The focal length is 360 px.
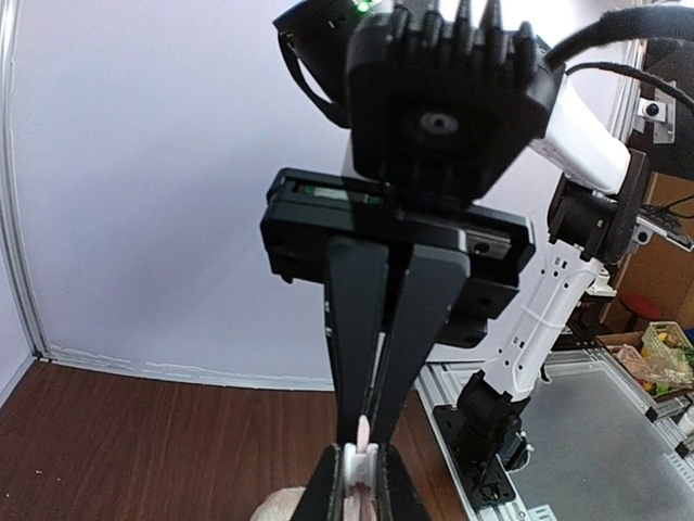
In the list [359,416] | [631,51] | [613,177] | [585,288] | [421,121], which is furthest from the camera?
[631,51]

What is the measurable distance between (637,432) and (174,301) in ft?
2.93

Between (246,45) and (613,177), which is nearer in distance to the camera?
(613,177)

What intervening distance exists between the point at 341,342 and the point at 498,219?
70 mm

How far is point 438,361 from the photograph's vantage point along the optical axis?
0.69 metres

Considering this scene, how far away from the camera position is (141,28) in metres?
0.36

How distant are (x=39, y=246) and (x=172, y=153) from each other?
29.9cm

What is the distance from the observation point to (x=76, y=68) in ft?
1.17

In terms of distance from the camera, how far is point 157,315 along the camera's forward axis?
1.764 ft

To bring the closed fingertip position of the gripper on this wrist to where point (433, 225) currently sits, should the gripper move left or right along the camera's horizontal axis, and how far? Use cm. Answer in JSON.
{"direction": "right", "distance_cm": 2.4}

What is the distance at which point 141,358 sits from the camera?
0.56 m

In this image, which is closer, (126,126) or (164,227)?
(126,126)

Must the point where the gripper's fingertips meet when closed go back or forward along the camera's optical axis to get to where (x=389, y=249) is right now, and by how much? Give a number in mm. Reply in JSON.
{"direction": "forward", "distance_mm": 23}

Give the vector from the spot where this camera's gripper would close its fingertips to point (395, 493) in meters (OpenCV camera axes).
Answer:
(0.007, -0.006, -0.026)

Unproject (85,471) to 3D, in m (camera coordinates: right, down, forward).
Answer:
(-0.352, 0.259, 0.334)

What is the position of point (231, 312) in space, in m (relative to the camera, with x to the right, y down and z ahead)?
(-0.199, 0.064, 0.558)

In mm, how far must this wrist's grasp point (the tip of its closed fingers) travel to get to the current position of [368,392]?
20

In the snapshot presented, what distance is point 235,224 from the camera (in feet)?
1.64

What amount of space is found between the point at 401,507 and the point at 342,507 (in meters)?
0.02

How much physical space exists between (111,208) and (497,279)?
0.54 metres

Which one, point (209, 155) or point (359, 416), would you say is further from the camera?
point (209, 155)

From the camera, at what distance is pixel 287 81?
42.9 centimetres

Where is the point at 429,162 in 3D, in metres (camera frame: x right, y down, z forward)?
(0.016, -0.024, 0.077)

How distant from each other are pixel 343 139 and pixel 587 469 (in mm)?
642

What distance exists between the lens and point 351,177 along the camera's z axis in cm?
12.9

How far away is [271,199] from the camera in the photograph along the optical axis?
4.94 inches

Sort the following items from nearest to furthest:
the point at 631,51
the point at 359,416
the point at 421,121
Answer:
the point at 421,121 → the point at 359,416 → the point at 631,51
